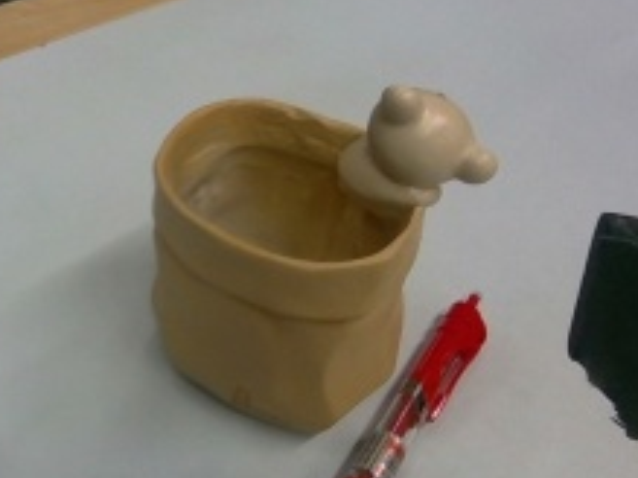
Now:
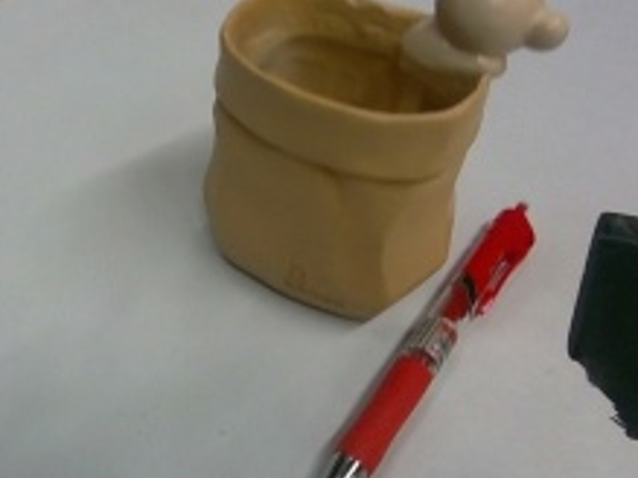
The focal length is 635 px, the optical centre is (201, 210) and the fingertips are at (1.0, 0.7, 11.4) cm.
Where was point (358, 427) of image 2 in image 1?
out of view
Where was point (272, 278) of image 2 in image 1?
[220, 392]
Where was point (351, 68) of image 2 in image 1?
[296, 173]
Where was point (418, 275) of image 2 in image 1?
[363, 392]
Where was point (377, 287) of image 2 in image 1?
[321, 408]
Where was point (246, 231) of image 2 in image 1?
[190, 353]
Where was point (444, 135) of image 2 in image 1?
[375, 277]
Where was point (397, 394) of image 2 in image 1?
out of view
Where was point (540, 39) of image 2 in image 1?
[470, 173]
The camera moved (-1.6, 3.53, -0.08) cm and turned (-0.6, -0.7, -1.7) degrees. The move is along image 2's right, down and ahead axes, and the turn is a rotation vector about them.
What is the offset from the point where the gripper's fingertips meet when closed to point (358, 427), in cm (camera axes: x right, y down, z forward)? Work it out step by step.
Same point in image 1: out of view, so can't triangulate
Depth by eye ≈ 17.0 cm
Right of the camera = (x - centre x) × depth / focal length = (358 - 201) × 17.0 / 635 = 4.2 cm
Down from the camera = (y - centre y) × depth / focal length = (427 - 210) × 17.0 / 635 = 5.8 cm
From the fingertips = (right, down, depth) - fingertips = (4.2, 5.8, 17.0) - (1.0, 0.7, 11.4) = (3.2, 5.1, 5.6) cm
If I closed now, would that point be between the fingertips? no
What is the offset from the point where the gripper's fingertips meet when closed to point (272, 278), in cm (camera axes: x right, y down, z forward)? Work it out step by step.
Same point in image 1: (220, 392)
Lens distortion: small
Corrected for the turn = (220, 392) rotated by (0.6, 0.7, 1.7) degrees = (222, 385)
Disparity in y = 385 - 278 = 107 px
Pixels from centre = 385 - 210 = 175 px
Depth = (focal length × move down - pixels from centre × move ahead) / disparity = (635 × 3.53 - 175 × (-0.08)) / 107 = (2241.55 - (-14)) / 107 = 2255.55 / 107 = 21.1 cm
Right of the camera = (x - centre x) × depth / focal length = (272 - 201) × 21.1 / 635 = 2.4 cm
Down from the camera = (y - centre y) × depth / focal length = (278 - 210) × 21.1 / 635 = 2.3 cm
From the fingertips = (right, down, depth) - fingertips = (2.4, 2.3, 21.1) - (1.0, 0.7, 11.4) = (1.4, 1.6, 9.7) cm
If I closed now, would that point be between the fingertips? no
